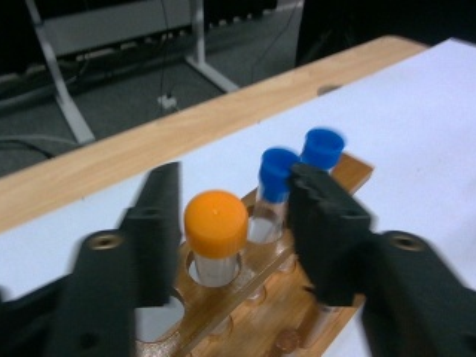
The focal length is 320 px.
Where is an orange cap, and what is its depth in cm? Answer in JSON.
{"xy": [214, 214], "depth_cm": 9.5}
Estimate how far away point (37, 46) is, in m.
1.784
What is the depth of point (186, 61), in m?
1.860
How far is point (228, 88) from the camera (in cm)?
157.5
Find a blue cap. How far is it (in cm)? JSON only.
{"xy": [325, 145], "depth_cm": 13.5}
